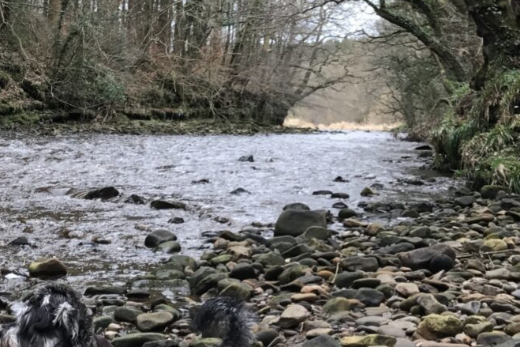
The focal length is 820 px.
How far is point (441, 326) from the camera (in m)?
6.363
